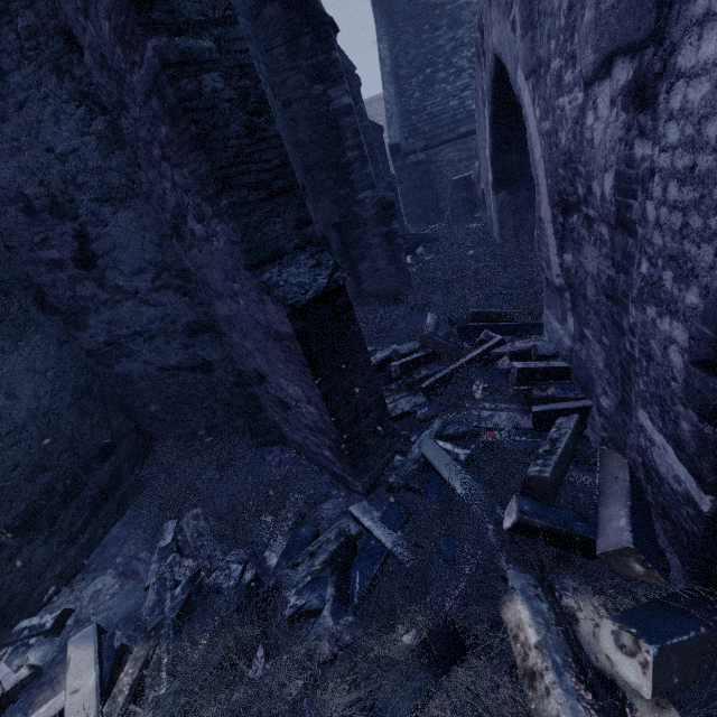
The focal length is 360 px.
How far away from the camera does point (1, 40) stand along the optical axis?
295 centimetres

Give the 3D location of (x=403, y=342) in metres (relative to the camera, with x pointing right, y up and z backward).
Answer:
(0.73, 0.26, -5.76)

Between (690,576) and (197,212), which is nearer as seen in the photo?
(690,576)

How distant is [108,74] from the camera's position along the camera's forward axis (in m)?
2.75

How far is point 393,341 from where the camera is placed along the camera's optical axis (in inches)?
251

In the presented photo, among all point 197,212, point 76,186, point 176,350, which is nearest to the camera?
point 197,212

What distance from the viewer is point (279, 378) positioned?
3.50 meters

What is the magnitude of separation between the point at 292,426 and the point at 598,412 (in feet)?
9.71

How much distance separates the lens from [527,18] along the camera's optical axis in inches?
123

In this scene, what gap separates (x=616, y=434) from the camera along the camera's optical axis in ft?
9.14

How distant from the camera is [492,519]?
255 centimetres

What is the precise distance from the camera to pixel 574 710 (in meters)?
1.60

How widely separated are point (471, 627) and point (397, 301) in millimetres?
6585

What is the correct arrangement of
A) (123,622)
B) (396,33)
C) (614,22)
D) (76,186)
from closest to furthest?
(614,22) < (123,622) < (76,186) < (396,33)

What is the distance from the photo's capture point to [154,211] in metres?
3.49

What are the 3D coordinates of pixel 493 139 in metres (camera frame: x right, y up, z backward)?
(2.72, 4.41, -7.23)

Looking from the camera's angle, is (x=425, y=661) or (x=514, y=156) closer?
(x=425, y=661)

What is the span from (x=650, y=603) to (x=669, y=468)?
2.33ft

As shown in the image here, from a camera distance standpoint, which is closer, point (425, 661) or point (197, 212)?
point (425, 661)

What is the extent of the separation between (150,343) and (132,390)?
88 centimetres

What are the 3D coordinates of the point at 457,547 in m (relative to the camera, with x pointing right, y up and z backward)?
(0.72, -1.36, -2.59)

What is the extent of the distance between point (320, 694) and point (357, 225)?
278 inches

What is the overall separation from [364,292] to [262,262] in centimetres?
551
